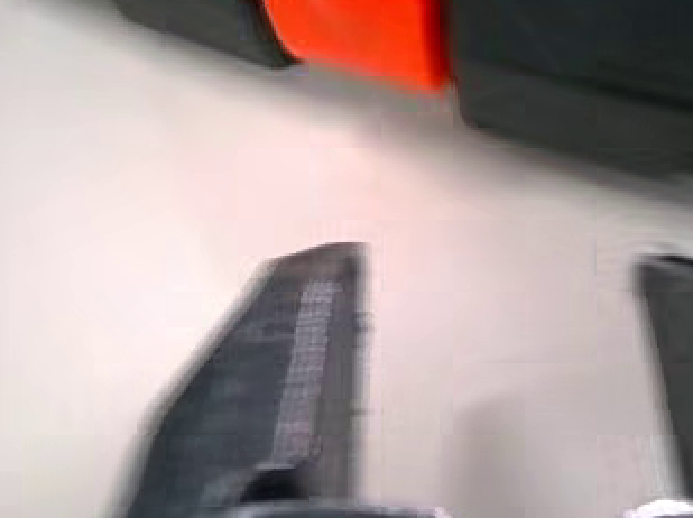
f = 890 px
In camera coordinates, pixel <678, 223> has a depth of 14.3 cm.
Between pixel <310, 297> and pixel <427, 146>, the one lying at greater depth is pixel <427, 146>.
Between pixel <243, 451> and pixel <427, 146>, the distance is 10.3 cm.
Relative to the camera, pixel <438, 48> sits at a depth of 14.0 cm.
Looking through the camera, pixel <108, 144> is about 17.6 cm away.
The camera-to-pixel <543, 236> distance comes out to 14.8 cm.
